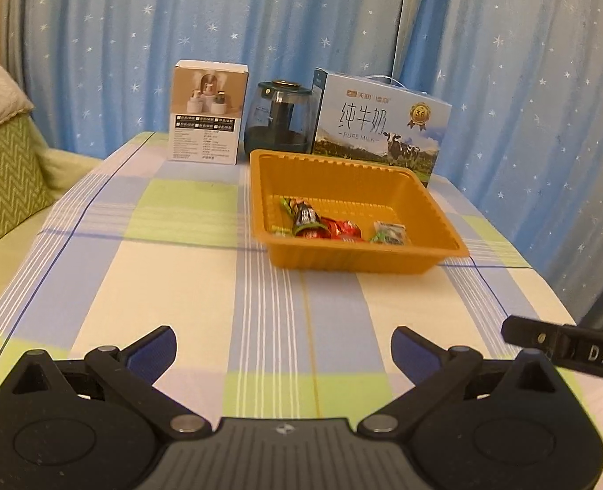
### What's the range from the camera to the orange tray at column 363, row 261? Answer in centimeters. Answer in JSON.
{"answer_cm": 39.1}

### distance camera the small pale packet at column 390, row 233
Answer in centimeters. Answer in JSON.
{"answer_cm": 45.5}

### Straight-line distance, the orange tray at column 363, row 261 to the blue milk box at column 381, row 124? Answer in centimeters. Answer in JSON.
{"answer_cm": 34.1}

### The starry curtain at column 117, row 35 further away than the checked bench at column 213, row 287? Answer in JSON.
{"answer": true}

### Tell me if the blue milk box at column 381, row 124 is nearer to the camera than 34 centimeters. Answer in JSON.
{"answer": false}

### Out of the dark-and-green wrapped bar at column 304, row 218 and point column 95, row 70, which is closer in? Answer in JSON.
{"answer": "dark-and-green wrapped bar at column 304, row 218"}

